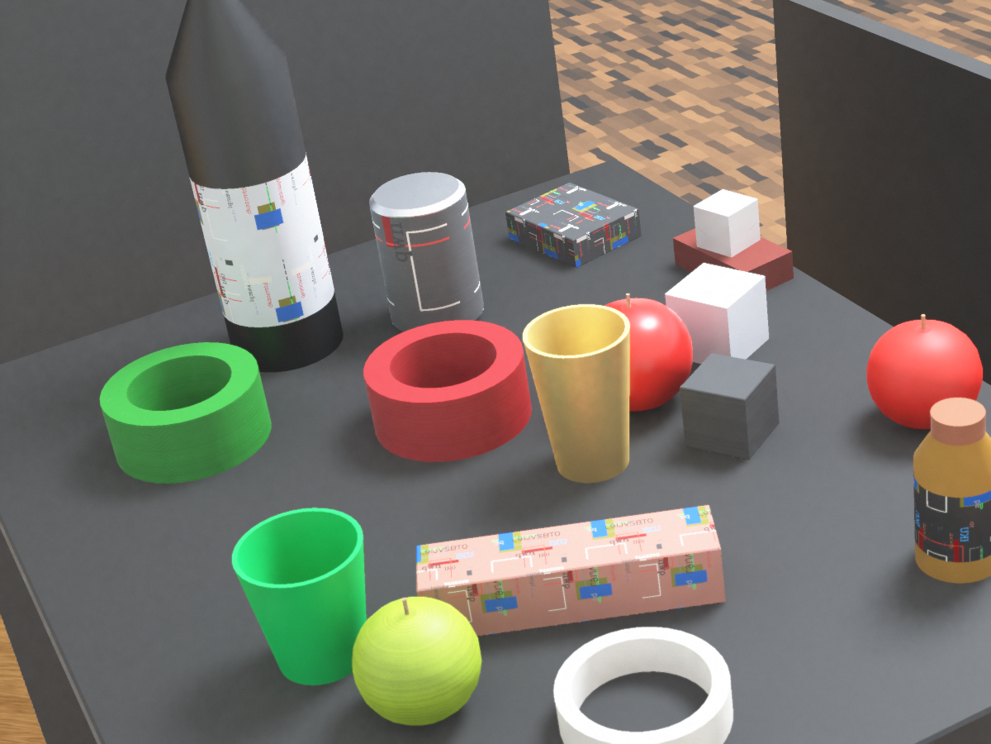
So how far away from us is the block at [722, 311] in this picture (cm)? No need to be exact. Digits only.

122

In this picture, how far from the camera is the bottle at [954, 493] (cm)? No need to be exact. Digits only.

98

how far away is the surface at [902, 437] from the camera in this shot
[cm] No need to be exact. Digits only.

114

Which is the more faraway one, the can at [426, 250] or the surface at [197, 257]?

surface at [197, 257]

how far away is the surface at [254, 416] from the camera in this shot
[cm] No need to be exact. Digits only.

123

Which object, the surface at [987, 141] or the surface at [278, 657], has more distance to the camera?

surface at [987, 141]

